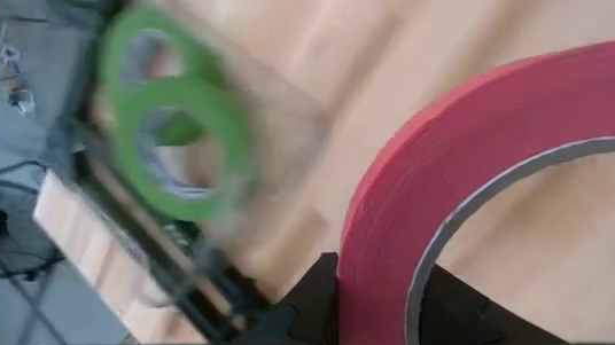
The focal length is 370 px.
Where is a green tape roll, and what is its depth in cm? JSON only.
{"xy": [164, 95], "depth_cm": 29.7}
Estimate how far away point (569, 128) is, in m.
0.073
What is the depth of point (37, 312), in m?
2.083
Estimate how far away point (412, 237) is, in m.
0.077
